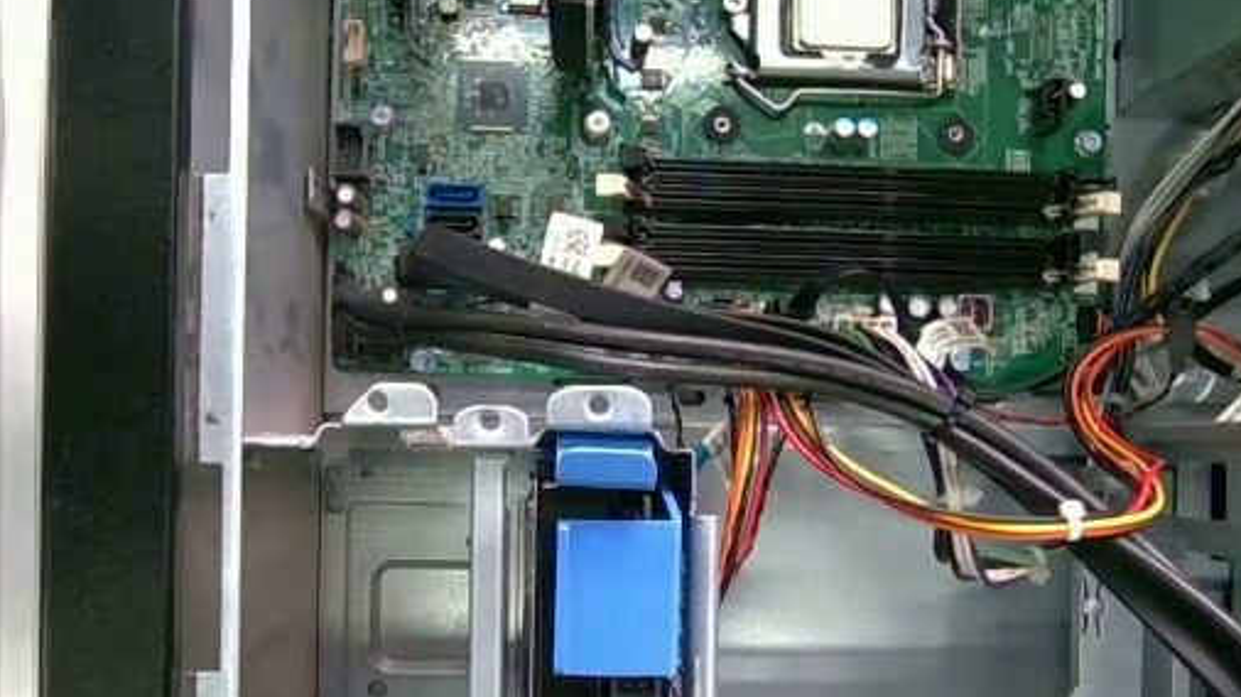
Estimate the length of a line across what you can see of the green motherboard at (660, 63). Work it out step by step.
Actual size ≈ 24.4 cm
Edges: (337, 63), (1104, 63)
Size in the image = 1104 - 337 = 767 px
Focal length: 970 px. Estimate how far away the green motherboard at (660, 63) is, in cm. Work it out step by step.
Depth = focal length × actual size / size in the image = 970 × 24.4 / 767 = 30.9 cm
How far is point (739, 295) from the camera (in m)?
0.300
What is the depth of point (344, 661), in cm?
31.0
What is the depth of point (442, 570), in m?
0.312
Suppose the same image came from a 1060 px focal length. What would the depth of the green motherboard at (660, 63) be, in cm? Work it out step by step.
Depth = focal length × actual size / size in the image = 1060 × 24.4 / 767 = 33.7 cm
